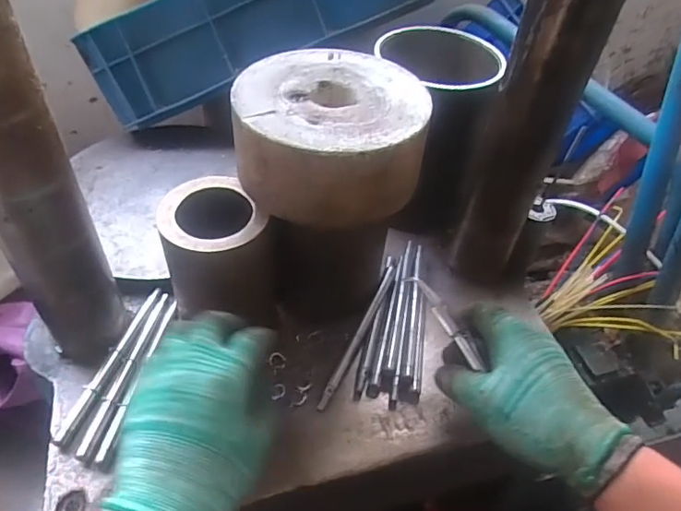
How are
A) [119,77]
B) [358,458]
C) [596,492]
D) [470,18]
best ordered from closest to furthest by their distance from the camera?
[596,492] → [358,458] → [119,77] → [470,18]

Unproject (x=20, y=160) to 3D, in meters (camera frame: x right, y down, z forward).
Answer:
(-0.197, -0.059, 0.321)

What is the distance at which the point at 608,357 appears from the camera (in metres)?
0.615

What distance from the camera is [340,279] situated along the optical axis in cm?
49.4

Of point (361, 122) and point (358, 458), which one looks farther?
point (358, 458)

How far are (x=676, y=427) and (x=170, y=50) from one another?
30.85 inches

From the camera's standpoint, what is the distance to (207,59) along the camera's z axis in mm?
620

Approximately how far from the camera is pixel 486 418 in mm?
348

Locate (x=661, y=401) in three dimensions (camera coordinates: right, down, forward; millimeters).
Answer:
(360, 164, 583)

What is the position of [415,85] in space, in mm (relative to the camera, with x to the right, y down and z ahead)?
(58, -132, 403)

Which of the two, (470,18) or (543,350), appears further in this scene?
(470,18)

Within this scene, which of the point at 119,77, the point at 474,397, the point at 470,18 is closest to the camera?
the point at 474,397

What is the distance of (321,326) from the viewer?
0.498 meters

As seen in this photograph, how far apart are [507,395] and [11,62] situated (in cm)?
35.9

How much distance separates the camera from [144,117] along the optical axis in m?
0.632

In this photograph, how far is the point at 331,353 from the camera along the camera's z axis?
484 mm

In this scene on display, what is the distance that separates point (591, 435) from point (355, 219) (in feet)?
0.680

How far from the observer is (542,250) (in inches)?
29.15

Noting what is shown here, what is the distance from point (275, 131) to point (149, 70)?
0.350m

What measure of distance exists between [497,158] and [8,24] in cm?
37.9

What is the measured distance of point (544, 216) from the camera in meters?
0.539

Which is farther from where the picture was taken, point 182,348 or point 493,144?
point 493,144

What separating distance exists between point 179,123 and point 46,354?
31.9 centimetres
